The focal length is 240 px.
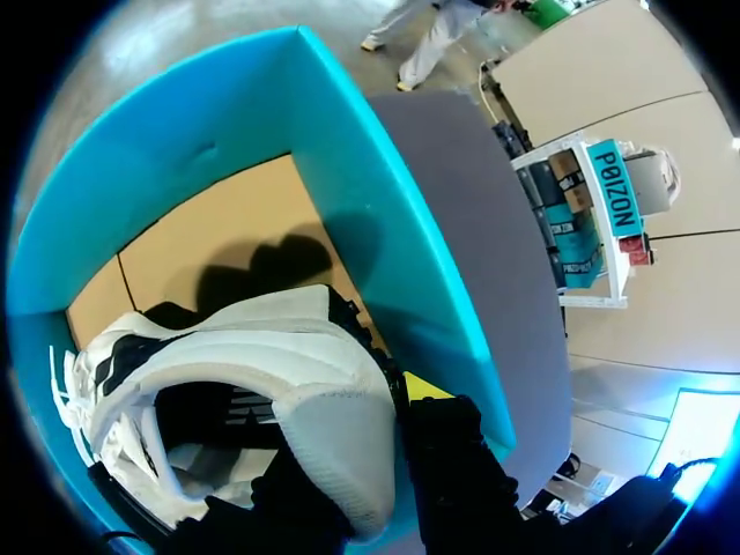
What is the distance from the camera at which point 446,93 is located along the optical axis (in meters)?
0.28

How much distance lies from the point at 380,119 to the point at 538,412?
1.777 ft

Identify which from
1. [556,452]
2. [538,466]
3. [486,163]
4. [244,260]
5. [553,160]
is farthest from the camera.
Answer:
[553,160]

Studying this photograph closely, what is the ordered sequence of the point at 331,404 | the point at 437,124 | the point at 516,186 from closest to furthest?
the point at 331,404 < the point at 437,124 < the point at 516,186

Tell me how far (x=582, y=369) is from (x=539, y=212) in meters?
1.34

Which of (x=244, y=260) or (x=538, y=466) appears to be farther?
(x=538, y=466)

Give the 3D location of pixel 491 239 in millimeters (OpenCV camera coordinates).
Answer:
(141, -59, 299)

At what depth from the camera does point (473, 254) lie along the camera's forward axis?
0.938ft

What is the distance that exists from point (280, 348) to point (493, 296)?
0.28m

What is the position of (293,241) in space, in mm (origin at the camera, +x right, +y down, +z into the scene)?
(-82, -38, 200)

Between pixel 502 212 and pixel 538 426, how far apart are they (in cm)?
41.3

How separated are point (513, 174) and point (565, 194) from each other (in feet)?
2.71

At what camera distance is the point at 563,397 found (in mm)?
395

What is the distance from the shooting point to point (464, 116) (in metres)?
0.29

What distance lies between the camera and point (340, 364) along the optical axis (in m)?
0.08

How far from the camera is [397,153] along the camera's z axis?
92mm

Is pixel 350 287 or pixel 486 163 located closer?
pixel 350 287

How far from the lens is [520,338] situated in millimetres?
320

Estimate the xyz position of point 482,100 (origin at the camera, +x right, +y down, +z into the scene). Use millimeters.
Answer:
(780, -1493, 1439)

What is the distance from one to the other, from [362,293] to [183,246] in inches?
6.84

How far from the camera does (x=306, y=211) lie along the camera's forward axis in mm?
205

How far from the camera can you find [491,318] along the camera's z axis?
29.5 cm
